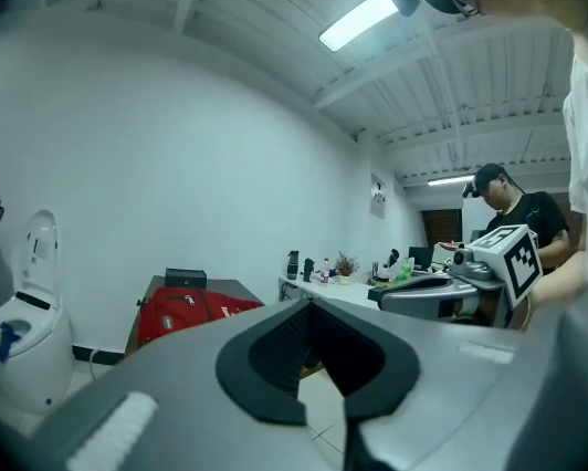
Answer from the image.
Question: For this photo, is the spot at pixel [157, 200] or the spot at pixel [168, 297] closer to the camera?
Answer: spot at pixel [168, 297]

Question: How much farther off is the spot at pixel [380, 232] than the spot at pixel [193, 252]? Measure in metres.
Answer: 1.21

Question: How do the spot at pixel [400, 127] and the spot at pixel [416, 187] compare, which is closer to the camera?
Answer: spot at pixel [400, 127]

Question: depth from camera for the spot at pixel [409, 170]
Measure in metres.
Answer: 3.15

